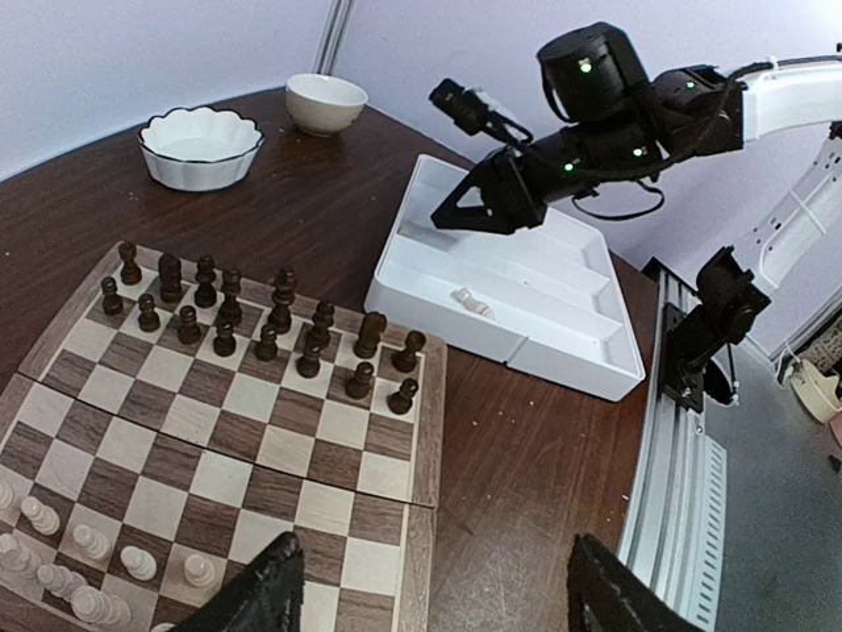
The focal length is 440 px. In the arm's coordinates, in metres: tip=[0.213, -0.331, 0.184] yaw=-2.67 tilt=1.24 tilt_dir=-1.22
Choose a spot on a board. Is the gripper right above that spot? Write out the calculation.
Board: pixel (246, 408)
Where the gripper would land: (342, 624)
Offset right in the image ≈ -0.075 m
Offset up in the image ≈ 0.116 m
Image right, in the arm's axes = (cos(yaw), sin(yaw)) = (cos(-2.67), sin(-2.67)) = (-0.891, -0.454)
Image up, in the arm's axes = (-sin(yaw), cos(yaw)) = (0.454, -0.891)
Move = offset right × image right + offset up × image up = -0.075 × (-0.891, -0.454) + 0.116 × (0.454, -0.891) = (0.119, -0.069) m
Target = tip + move = (0.213, -0.331) + (0.119, -0.069) = (0.332, -0.400) m
Length of the move = √(0.119² + (-0.069)²) = 0.138 m
Lined up (within 0.02 m)? 0.138 ≥ 0.02, so no
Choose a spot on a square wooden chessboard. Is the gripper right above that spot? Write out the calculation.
Square wooden chessboard: pixel (171, 447)
Where the gripper would land: (342, 624)
Offset right in the image ≈ -0.112 m
Offset up in the image ≈ 0.078 m
Image right, in the arm's axes = (cos(yaw), sin(yaw)) = (cos(-2.67), sin(-2.67)) = (-0.891, -0.454)
Image up, in the arm's axes = (-sin(yaw), cos(yaw)) = (0.454, -0.891)
Move = offset right × image right + offset up × image up = -0.112 × (-0.891, -0.454) + 0.078 × (0.454, -0.891) = (0.135, -0.019) m
Target = tip + move = (0.213, -0.331) + (0.135, -0.019) = (0.348, -0.350) m
Length of the move = √(0.135² + (-0.019)²) = 0.136 m
Lined up (within 0.02 m)? 0.136 ≥ 0.02, so no
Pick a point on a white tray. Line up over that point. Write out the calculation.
White tray: pixel (559, 328)
Where the gripper would land: (342, 624)
Offset right in the image ≈ 0.195 m
Offset up in the image ≈ 0.298 m
Image right, in the arm's axes = (cos(yaw), sin(yaw)) = (cos(-2.67), sin(-2.67)) = (-0.891, -0.454)
Image up, in the arm's axes = (-sin(yaw), cos(yaw)) = (0.454, -0.891)
Move = offset right × image right + offset up × image up = 0.195 × (-0.891, -0.454) + 0.298 × (0.454, -0.891) = (-0.038, -0.354) m
Target = tip + move = (0.213, -0.331) + (-0.038, -0.354) = (0.175, -0.685) m
Length of the move = √((-0.038)² + (-0.354)²) = 0.356 m
Already lined up (within 0.02 m)? 0.356 ≥ 0.02, so no
